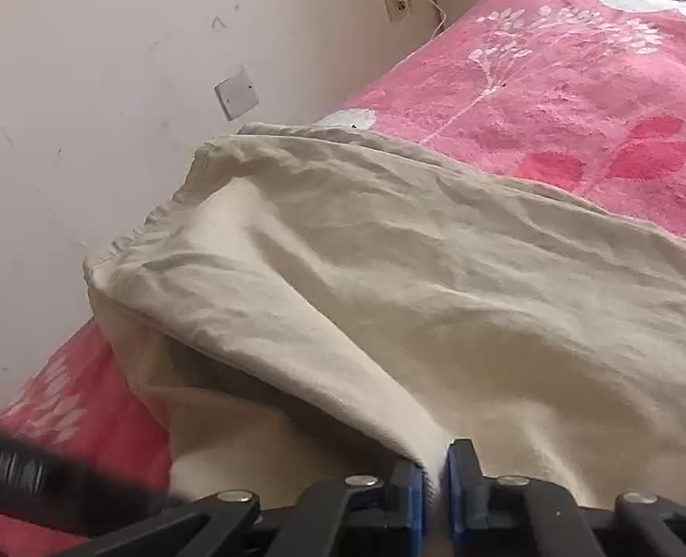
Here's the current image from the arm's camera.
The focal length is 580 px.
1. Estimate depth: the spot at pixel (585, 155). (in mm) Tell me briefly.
That's 359 millimetres.
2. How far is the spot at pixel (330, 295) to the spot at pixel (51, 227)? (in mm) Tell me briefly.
approx 951 millimetres
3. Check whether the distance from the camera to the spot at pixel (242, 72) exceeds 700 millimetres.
Yes
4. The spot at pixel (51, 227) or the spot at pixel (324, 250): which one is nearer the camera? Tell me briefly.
It's the spot at pixel (324, 250).
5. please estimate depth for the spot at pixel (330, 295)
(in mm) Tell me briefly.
253 millimetres, roughly.
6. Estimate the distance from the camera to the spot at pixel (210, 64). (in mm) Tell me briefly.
About 1150 millimetres.
